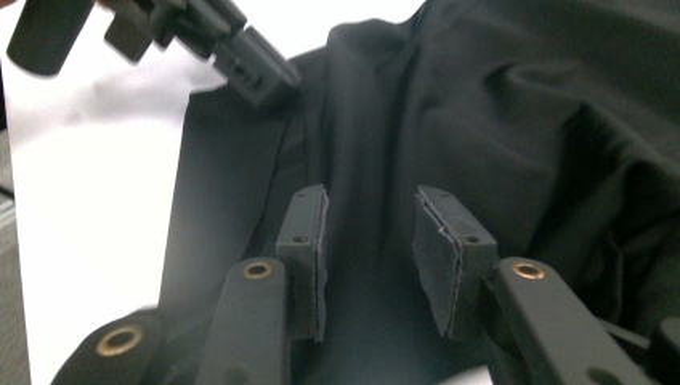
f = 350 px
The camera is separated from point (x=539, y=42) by 8 inches.
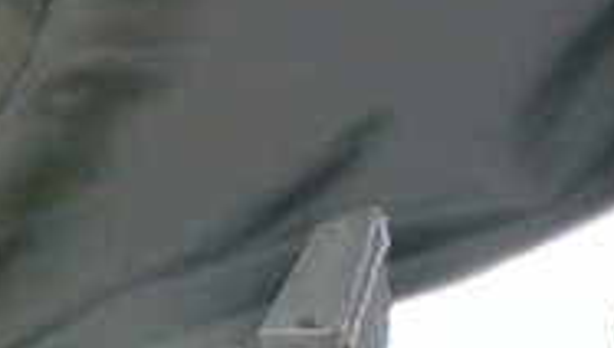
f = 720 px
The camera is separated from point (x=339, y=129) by 6 inches.
